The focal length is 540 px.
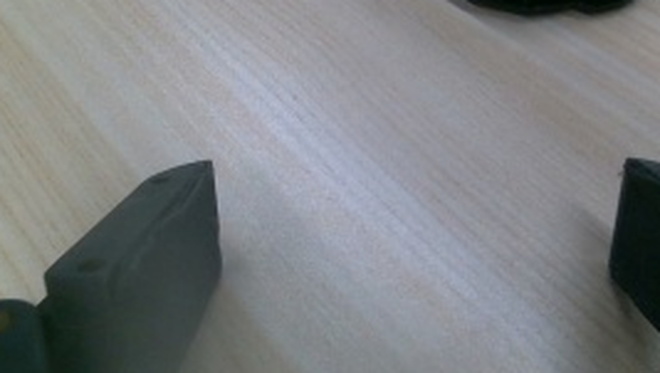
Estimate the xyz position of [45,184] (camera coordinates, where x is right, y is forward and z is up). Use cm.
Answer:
(-6.0, 11.9, 0.1)

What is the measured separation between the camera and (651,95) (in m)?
0.118

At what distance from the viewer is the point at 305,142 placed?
0.119 meters

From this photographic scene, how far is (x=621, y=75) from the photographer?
0.122 meters

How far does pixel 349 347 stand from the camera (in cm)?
9.9

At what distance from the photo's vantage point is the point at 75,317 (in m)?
0.063

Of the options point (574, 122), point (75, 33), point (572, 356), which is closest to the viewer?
point (572, 356)

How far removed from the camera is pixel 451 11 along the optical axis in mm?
133

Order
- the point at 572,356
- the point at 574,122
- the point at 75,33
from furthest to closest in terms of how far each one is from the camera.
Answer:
1. the point at 75,33
2. the point at 574,122
3. the point at 572,356

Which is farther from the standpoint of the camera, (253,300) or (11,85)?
(11,85)

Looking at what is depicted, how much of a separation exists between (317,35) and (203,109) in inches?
1.30

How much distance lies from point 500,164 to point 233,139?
0.192 ft

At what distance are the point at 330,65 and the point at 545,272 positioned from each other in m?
0.067

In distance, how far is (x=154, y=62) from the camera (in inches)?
5.18

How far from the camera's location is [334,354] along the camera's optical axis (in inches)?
3.89

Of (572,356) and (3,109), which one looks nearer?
(572,356)

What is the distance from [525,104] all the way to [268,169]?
60mm

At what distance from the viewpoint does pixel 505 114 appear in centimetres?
11.9

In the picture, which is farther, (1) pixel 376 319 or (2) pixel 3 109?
(2) pixel 3 109

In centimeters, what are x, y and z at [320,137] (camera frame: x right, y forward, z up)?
(-0.2, 11.9, 1.1)

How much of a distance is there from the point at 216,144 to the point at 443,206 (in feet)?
0.168

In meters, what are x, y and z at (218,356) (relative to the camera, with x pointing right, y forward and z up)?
(-0.020, 0.100, -0.031)

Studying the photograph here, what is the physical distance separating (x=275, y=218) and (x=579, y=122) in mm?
71
